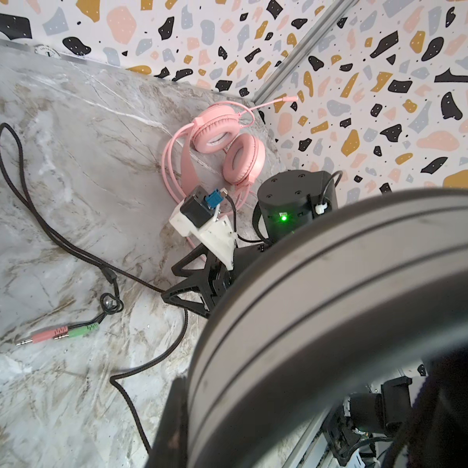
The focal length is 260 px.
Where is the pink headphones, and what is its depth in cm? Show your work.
Pixel: (214, 129)
Edges: (187, 124), (263, 163)
Size in the image = sqrt((263 - 187)^2 + (163 - 124)^2) = 85 px
True size: about 16.4 cm
Distance = focal length * true size / size in the image = 260 * 16.4 / 85 = 50.2 cm
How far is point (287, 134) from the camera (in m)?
0.831
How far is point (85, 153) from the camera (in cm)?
40.1
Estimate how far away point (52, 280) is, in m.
0.312
